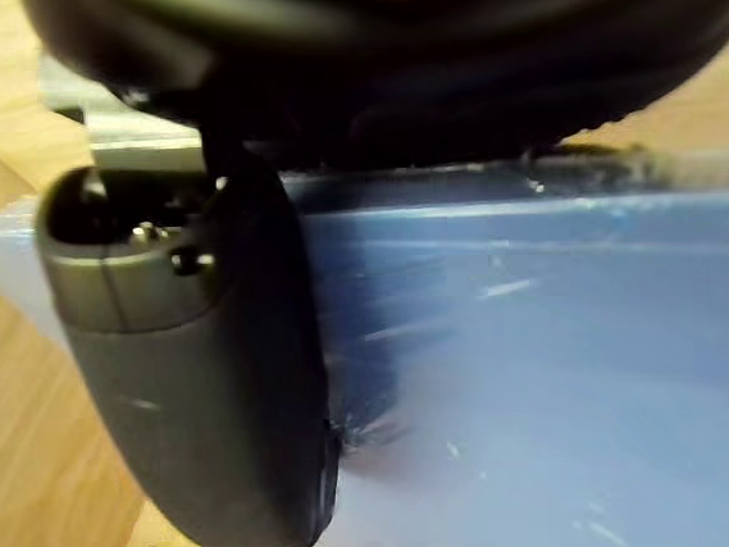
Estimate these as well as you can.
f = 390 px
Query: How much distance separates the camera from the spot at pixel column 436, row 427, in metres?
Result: The spot at pixel column 436, row 427 sits about 0.10 metres away.
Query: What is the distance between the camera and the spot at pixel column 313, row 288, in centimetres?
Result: That's 7 centimetres.
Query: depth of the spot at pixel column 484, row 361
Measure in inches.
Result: Around 3 inches.
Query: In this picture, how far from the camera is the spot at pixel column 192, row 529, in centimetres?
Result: The camera is 8 centimetres from the spot at pixel column 192, row 529.
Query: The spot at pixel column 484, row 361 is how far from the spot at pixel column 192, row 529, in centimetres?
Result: Around 7 centimetres, point to point.
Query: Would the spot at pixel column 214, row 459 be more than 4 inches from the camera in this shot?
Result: no
